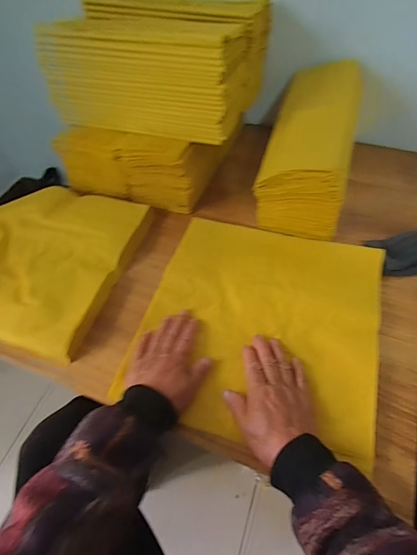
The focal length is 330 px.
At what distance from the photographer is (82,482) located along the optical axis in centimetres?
29.4

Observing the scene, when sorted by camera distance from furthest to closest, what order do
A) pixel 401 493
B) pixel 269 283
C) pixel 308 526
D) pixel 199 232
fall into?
1. pixel 199 232
2. pixel 269 283
3. pixel 401 493
4. pixel 308 526

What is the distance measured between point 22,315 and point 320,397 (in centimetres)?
41.1

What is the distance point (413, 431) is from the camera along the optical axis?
1.266 feet

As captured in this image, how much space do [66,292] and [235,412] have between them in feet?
0.96

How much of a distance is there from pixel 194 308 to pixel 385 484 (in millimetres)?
305

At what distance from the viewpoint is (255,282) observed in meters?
0.51

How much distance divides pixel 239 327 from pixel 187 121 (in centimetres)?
32.7

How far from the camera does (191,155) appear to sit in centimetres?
54.9

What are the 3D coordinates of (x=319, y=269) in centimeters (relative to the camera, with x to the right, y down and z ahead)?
(16.8, -1.3, 50.2)

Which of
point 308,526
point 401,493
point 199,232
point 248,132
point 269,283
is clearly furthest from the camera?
point 248,132

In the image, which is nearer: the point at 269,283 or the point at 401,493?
the point at 401,493

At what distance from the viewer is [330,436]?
37.9cm

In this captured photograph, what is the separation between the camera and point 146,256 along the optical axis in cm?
56.2

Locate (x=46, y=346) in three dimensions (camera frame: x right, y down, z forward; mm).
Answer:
(-219, 93, 455)

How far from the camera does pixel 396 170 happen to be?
639 millimetres

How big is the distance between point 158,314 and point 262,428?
211 millimetres

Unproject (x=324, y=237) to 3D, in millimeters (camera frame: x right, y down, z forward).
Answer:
(189, -65, 539)

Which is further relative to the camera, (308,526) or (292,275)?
(292,275)

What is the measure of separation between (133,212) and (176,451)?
57.7cm

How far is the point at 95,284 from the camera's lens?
0.50 metres

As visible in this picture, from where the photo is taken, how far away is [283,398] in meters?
0.38

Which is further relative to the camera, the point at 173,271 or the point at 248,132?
the point at 248,132
